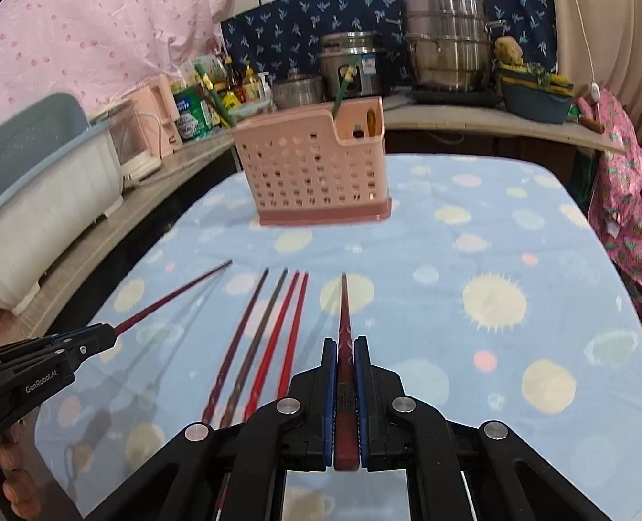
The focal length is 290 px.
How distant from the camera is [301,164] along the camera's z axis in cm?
34.0

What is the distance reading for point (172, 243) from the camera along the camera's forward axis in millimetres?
445

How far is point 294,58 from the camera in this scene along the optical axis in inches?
43.35

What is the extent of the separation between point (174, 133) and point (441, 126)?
740 millimetres

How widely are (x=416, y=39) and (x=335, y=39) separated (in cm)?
27.5

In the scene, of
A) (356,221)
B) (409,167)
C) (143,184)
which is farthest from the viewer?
(143,184)

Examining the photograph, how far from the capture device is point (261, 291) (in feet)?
1.007

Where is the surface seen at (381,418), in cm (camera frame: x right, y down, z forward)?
(1.6, 4.4, 7.3)

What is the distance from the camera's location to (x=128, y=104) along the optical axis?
1.841ft

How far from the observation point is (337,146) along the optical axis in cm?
31.7

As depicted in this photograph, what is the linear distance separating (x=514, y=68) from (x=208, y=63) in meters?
1.193

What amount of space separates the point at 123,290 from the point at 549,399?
52.2 centimetres

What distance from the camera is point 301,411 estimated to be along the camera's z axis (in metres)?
0.074

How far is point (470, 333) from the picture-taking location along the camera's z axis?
21.1 cm

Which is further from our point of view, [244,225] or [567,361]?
[244,225]

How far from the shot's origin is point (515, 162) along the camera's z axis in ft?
1.452

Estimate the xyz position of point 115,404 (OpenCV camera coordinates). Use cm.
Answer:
(-21.6, 14.3, 22.4)

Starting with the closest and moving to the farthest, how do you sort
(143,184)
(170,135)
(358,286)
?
(358,286)
(143,184)
(170,135)

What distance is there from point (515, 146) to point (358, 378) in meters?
0.859

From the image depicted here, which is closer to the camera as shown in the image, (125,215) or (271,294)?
(271,294)

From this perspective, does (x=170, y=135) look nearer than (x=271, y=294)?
No

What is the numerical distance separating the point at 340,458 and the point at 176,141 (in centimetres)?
93.3

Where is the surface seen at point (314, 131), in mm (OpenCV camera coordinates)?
(-10, -144, 309)
